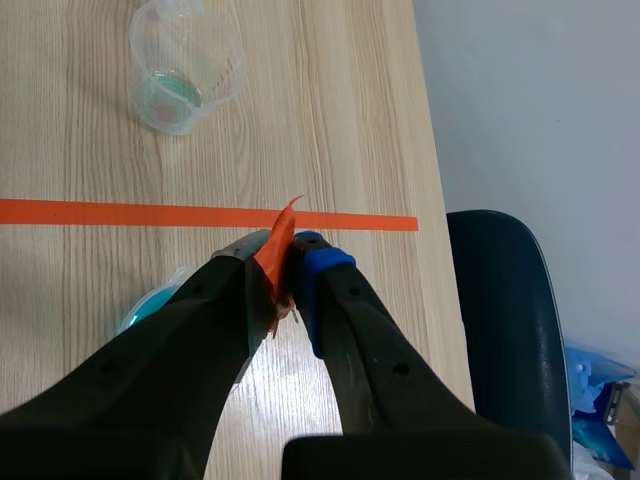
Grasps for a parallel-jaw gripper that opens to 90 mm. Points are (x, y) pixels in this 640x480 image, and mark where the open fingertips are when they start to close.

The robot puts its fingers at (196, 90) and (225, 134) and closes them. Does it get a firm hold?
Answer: Yes

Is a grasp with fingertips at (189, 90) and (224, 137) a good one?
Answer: Yes

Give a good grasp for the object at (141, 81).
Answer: [[200, 92], [223, 128]]

